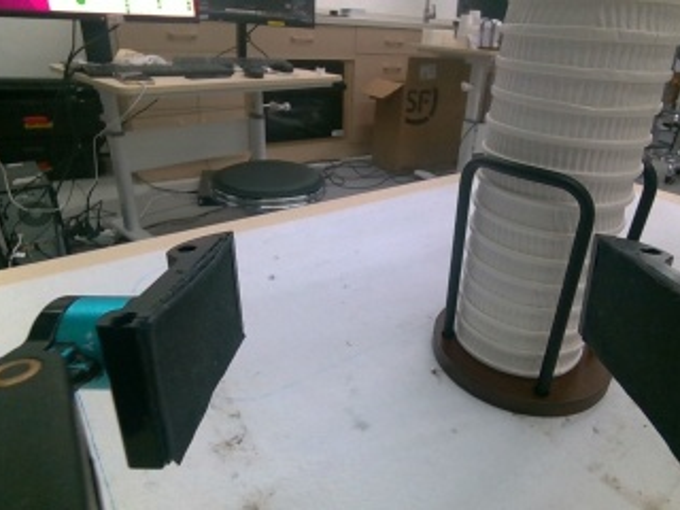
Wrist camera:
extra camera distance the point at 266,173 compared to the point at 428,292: 97.6 cm
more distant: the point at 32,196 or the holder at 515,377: the point at 32,196
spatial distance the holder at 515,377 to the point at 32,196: 160.3 cm
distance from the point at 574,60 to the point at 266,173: 119.4 cm
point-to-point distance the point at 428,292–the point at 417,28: 302.3 cm
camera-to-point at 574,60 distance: 18.2 cm
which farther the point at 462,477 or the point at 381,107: the point at 381,107
